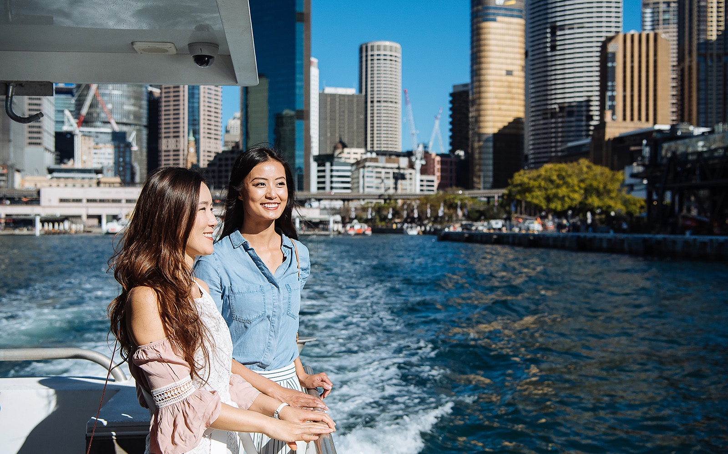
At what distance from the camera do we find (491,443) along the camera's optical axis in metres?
6.21

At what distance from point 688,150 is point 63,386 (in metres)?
47.8

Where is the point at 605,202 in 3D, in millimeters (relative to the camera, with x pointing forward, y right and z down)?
(64562, 26786, -2671)

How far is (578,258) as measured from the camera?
116ft

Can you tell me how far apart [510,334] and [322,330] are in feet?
12.3

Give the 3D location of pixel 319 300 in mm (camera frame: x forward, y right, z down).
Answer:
(16000, -1230, 2011)

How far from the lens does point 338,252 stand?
45094 millimetres

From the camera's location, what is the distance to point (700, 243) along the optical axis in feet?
110

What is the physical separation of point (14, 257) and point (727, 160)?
4952 centimetres

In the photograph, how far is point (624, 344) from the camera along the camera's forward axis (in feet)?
35.0

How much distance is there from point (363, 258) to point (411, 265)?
6330 millimetres

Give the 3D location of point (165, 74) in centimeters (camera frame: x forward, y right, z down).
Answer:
(382, -130, -100)

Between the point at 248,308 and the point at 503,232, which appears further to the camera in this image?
the point at 503,232

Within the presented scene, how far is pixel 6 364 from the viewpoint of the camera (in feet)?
30.7

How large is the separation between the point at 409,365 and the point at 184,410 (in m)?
7.38

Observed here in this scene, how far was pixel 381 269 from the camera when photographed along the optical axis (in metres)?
27.8

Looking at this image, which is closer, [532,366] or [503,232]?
[532,366]

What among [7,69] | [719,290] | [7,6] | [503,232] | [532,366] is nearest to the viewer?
[7,6]

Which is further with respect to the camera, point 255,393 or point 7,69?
point 7,69

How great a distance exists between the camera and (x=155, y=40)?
126 inches

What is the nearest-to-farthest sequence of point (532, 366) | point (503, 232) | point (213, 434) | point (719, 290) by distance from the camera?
1. point (213, 434)
2. point (532, 366)
3. point (719, 290)
4. point (503, 232)

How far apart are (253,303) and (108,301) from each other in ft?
51.4

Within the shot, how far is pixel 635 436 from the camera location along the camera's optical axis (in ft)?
20.7
